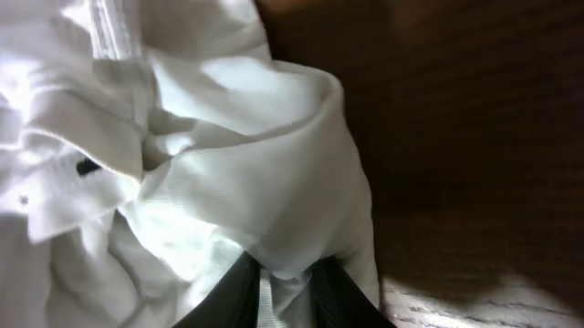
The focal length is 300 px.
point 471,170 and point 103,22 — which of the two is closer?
point 471,170

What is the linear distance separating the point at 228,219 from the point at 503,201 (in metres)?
0.072

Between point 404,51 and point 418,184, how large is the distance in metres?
0.036

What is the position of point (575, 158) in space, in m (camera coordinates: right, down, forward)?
(0.061, -0.001, 0.063)

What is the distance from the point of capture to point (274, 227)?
8.3 cm

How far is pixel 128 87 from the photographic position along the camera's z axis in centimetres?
10.7

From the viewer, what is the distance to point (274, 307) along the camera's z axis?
0.084m

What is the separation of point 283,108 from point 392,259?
0.056 metres

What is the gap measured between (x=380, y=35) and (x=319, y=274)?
0.065 meters

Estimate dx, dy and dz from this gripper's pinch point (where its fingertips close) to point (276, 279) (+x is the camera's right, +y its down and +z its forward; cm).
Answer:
(-0.4, -0.2, -1.2)

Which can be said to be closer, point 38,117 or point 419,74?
point 419,74

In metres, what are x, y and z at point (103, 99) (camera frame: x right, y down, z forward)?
(-0.068, -0.023, 0.107)

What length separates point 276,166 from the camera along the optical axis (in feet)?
0.279

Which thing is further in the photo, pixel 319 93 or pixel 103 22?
pixel 103 22

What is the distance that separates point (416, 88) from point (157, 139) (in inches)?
3.40

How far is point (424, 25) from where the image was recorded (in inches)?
2.87

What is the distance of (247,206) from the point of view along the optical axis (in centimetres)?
8.6

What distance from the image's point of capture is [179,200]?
9.5cm

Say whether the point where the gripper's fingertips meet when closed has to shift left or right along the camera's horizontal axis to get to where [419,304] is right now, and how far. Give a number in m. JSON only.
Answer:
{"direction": "right", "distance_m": 0.039}

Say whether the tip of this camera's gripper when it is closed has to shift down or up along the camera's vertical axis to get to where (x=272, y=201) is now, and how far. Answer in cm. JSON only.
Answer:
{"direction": "up", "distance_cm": 2.4}

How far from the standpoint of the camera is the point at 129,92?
107mm

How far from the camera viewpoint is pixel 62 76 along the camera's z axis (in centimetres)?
10.8

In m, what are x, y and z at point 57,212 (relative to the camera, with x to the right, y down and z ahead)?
(-0.092, 0.020, 0.115)

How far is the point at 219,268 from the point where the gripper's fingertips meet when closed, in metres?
0.022

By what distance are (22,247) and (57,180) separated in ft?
0.138
